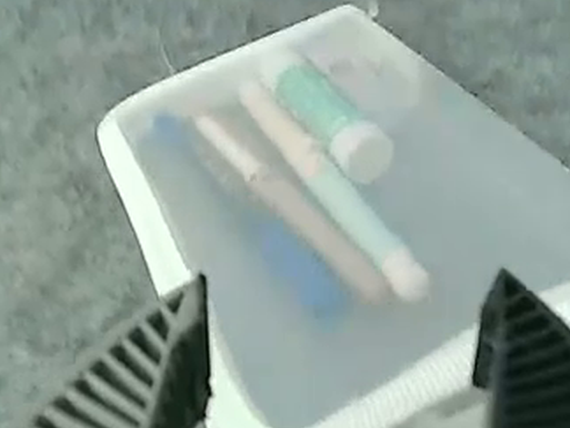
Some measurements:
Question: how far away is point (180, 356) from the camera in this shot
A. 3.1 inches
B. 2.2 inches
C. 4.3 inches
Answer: C

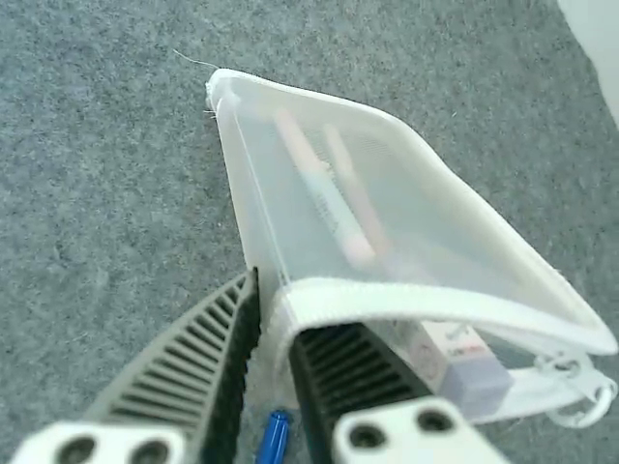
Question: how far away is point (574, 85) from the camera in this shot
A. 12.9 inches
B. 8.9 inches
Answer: A

